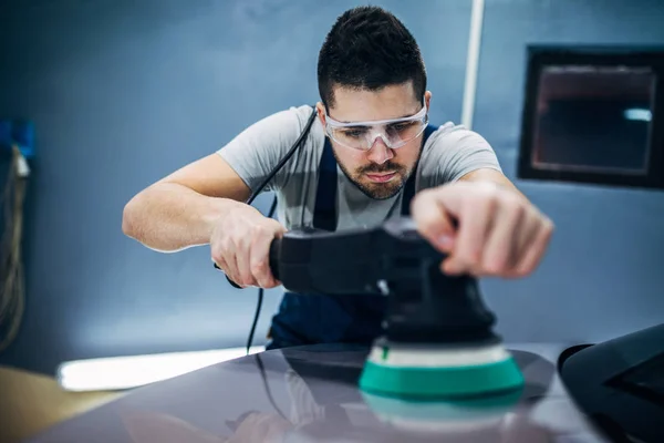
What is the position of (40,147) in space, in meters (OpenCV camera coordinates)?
(-1.28, -0.32, 2.51)

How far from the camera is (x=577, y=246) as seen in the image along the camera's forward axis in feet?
8.41

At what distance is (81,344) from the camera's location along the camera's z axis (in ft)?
8.12

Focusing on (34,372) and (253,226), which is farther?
(34,372)

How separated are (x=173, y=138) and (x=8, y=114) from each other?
0.72m

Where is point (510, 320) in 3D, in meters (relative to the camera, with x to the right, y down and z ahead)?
(0.81, 0.45, 2.59)

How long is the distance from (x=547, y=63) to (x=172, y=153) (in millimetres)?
1694

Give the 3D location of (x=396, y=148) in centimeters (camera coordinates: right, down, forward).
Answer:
(15, -17, 133)

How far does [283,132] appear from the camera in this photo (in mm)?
1562

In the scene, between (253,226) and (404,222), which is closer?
(404,222)

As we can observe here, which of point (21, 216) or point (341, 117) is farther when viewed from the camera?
point (21, 216)

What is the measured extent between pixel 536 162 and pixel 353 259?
7.15ft

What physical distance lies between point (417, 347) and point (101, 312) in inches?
87.4

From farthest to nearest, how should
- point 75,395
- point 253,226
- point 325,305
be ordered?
point 75,395, point 325,305, point 253,226

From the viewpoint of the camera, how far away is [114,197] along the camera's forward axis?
8.27 ft

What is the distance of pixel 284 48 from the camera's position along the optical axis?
2.44m

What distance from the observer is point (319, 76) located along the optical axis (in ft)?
4.80

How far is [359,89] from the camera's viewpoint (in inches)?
52.3

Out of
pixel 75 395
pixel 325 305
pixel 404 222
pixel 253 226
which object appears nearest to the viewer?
pixel 404 222

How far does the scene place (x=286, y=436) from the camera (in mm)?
533

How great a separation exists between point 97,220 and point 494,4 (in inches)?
77.6

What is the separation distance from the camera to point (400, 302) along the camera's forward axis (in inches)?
23.1

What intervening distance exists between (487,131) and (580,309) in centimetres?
90
